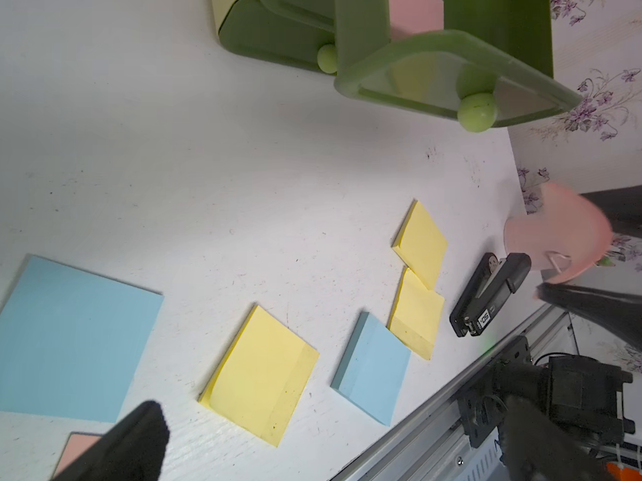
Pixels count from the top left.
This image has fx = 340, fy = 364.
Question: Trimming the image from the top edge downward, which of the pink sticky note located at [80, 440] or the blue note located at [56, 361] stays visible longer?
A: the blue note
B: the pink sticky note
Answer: B

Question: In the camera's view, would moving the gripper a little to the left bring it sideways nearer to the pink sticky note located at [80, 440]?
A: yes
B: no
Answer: A

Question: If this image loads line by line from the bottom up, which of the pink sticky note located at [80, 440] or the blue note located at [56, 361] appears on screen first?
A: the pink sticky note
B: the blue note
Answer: A

